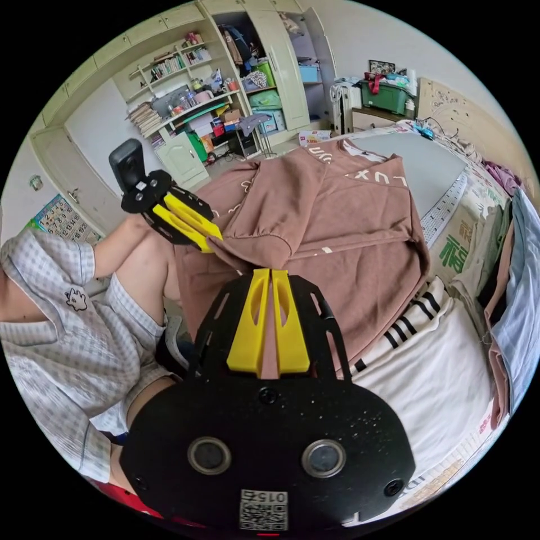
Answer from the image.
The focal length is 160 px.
How far away does the spot at pixel (404, 233) sit from the point where this was shot (centimetres)?
Answer: 24.0
So how far away from us is the spot at pixel (244, 156) in this picture (centimetres)?
Answer: 189.3
Quick one: how much further out is the spot at pixel (190, 162) than the spot at pixel (194, 288) (centimetres)?
Answer: 145.9
Determine whether the spot at pixel (376, 285) is located at a distance greater than 10 centimeters from the camera. Write 1 for yes and 0 for no.
Answer: 1
How far back from the spot at pixel (408, 264) is the spot at pixel (323, 153) along the optical axis (centimetres)?
Answer: 25.0
